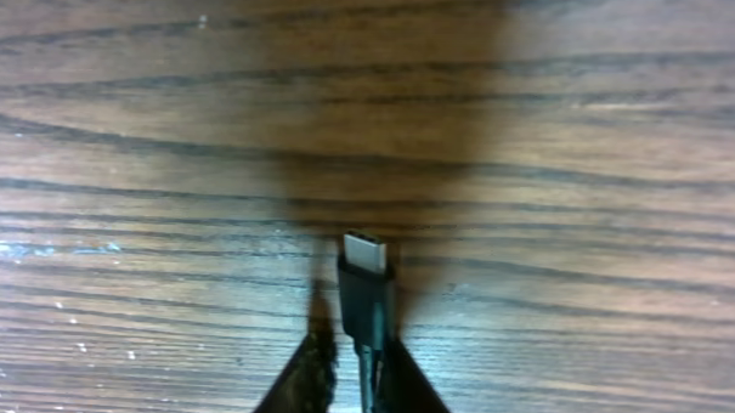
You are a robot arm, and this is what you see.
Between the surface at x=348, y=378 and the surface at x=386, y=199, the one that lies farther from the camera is the surface at x=348, y=378.
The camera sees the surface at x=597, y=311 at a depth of 8.8 cm.
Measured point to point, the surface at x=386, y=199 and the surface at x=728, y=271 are 7.2 cm apart.
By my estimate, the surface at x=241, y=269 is 8.6 cm from the camera.
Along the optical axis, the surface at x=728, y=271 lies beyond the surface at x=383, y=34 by 2.0 cm.
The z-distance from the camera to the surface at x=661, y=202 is 7.4 cm.
